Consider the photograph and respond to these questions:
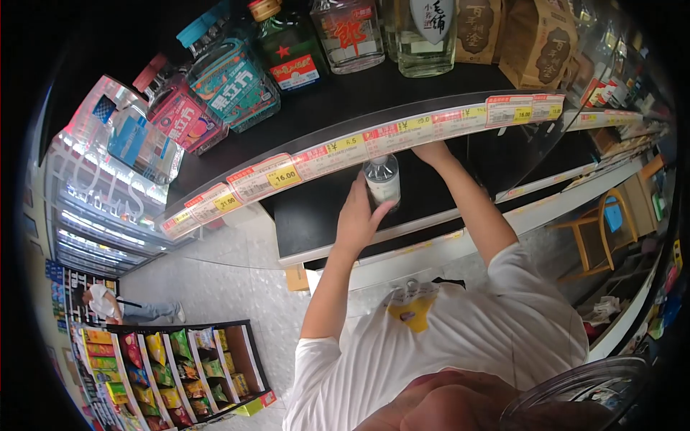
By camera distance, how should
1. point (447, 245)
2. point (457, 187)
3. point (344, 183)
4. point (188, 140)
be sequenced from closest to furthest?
point (188, 140)
point (457, 187)
point (344, 183)
point (447, 245)

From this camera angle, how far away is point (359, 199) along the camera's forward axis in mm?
424

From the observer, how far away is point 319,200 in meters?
0.575

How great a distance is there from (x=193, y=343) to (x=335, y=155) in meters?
1.721

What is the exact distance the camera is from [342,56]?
0.695 feet

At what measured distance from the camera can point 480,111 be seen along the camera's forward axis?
16.7cm

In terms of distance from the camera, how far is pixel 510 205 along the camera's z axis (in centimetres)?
72.4

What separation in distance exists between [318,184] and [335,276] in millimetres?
272

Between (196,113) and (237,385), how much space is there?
2.221m

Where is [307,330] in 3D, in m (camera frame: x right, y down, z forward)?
(-0.116, 0.229, 0.417)

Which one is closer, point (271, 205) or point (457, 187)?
point (457, 187)

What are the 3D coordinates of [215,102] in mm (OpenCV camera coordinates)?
(-151, -124, 165)

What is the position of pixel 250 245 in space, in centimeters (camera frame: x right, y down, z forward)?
(-115.9, 23.1, 208.1)

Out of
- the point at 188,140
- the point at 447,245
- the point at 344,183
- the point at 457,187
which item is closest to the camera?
the point at 188,140

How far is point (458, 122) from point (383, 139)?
0.241 ft

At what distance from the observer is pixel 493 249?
381 mm

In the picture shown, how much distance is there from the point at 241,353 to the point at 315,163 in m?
2.131

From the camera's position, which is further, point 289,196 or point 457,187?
point 289,196

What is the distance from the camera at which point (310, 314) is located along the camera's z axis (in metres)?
0.424

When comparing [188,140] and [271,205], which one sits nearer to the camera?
[188,140]

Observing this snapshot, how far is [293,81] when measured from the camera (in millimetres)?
198

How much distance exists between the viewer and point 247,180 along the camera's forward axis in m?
0.187

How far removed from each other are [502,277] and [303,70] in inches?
16.56
